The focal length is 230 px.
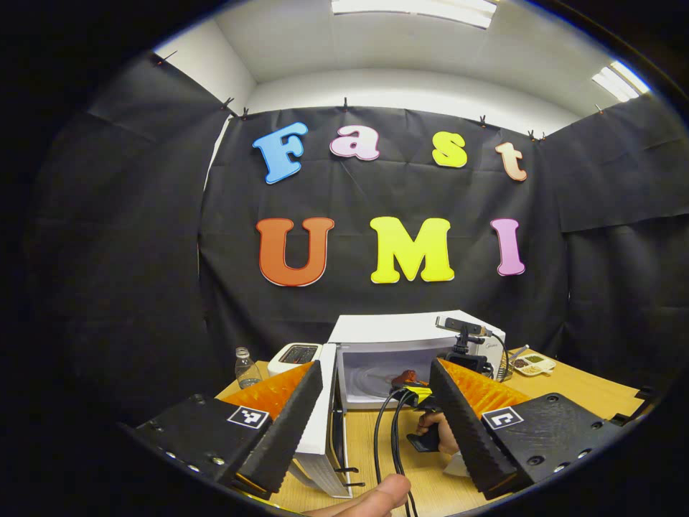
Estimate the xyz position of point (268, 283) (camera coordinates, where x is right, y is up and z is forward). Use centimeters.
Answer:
(-30.3, -11.2, 87.0)

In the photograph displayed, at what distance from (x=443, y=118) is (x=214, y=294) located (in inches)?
58.20

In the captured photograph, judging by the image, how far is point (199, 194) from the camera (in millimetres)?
817

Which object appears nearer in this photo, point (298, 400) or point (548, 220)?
point (298, 400)

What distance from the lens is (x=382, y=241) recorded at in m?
0.89

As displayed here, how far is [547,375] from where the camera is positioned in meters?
0.43

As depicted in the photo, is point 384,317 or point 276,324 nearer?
point 384,317

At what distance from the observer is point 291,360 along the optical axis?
0.49 m

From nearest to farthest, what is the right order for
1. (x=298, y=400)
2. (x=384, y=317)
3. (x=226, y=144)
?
(x=298, y=400)
(x=384, y=317)
(x=226, y=144)

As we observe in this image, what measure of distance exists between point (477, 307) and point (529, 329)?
38.2cm

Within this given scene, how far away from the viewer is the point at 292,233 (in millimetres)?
895

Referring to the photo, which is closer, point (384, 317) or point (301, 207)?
point (384, 317)

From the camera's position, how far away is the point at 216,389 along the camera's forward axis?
0.75m

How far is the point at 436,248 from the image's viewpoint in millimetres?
888

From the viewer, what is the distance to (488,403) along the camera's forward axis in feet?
0.23

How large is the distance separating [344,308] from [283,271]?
0.29 metres

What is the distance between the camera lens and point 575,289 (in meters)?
0.74

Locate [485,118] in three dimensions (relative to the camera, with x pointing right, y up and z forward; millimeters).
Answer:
(804, 992, 946)

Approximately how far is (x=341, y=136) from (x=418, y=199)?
0.50m

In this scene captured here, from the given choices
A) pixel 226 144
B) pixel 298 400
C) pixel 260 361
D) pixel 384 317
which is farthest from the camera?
pixel 226 144

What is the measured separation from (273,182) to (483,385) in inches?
39.98

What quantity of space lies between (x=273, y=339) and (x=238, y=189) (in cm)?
73.5

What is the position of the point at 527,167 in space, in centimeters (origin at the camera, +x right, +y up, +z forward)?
(101.8, 61.6, 89.8)
